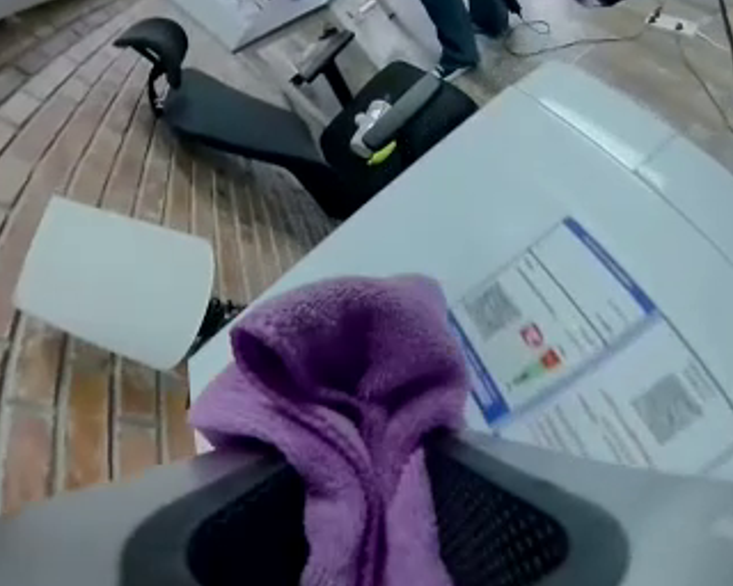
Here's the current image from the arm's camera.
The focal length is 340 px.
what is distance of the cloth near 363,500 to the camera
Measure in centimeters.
About 9.3cm
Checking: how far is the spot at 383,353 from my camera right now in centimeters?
About 10.0cm
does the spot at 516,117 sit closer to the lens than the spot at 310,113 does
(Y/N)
Y
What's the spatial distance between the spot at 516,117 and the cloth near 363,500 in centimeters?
About 16.3cm
